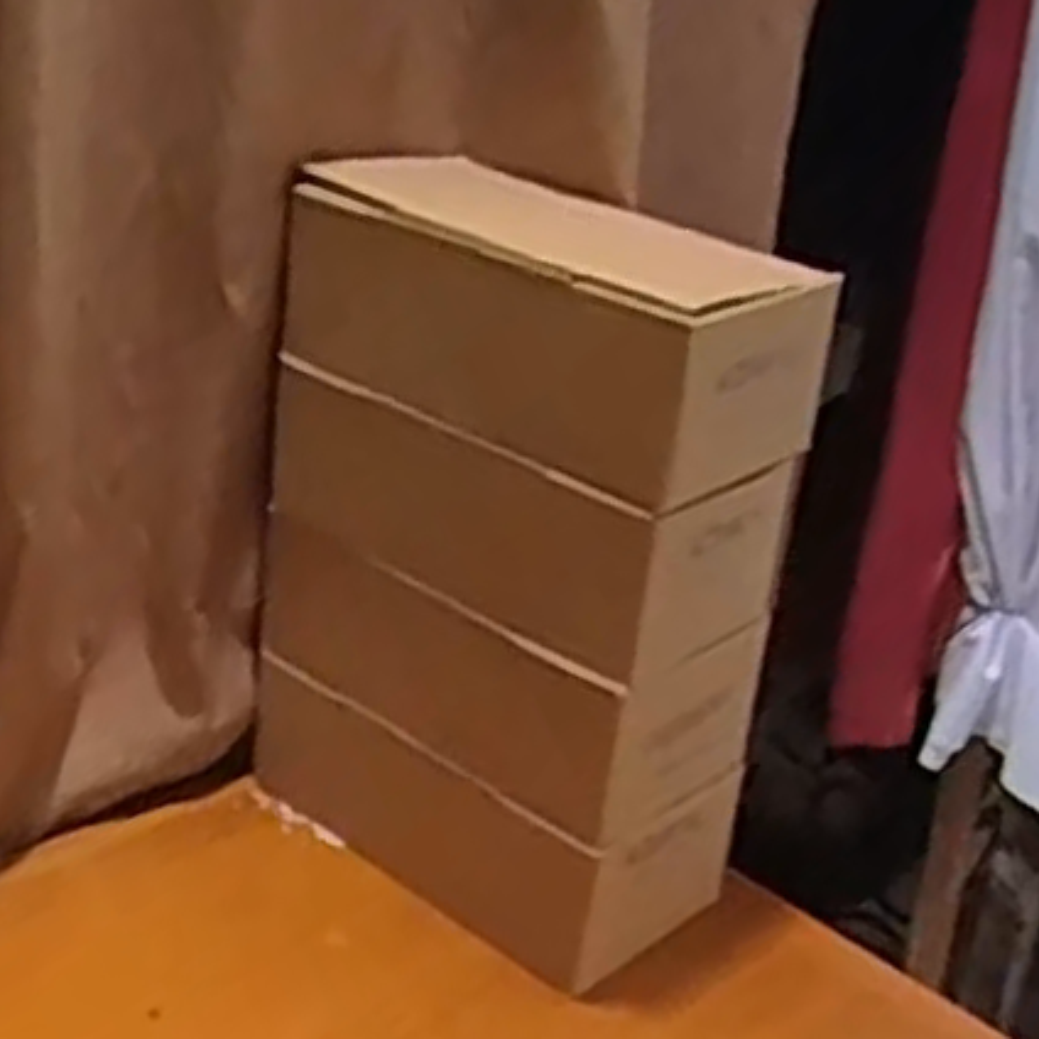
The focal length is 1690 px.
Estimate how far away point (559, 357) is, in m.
0.850
